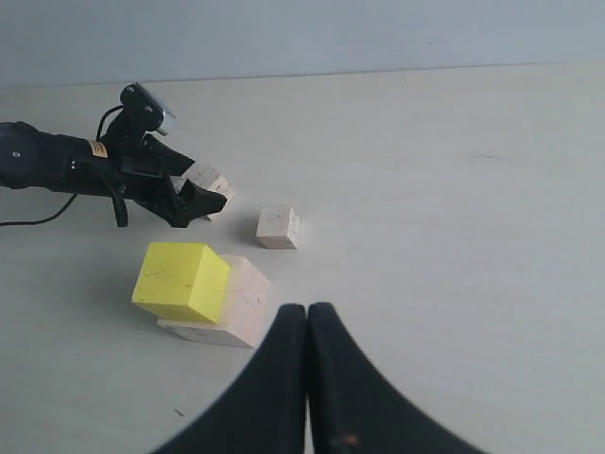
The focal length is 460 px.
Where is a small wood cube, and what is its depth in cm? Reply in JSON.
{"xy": [278, 232], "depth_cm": 53.5}
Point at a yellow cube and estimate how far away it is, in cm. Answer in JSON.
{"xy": [181, 284], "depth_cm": 41.8}
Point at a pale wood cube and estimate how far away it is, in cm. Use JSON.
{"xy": [202, 175], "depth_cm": 60.0}
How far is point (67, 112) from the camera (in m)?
0.838
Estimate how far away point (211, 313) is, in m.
0.443
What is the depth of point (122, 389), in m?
0.543
